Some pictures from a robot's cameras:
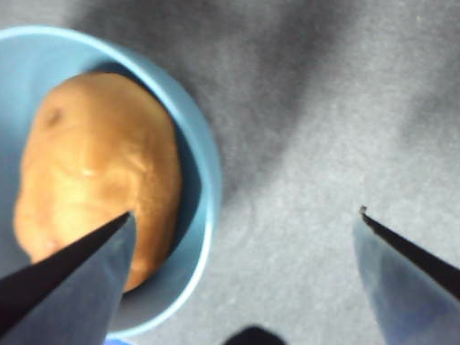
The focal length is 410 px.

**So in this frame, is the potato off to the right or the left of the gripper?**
left

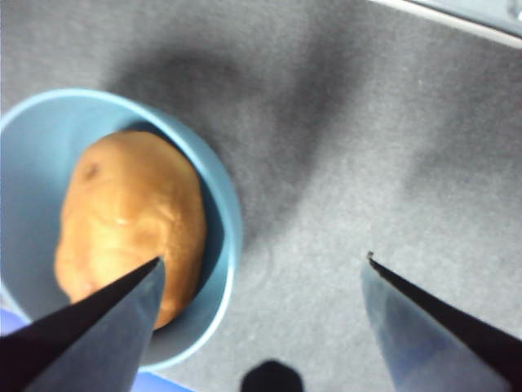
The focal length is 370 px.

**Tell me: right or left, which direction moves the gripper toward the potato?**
left

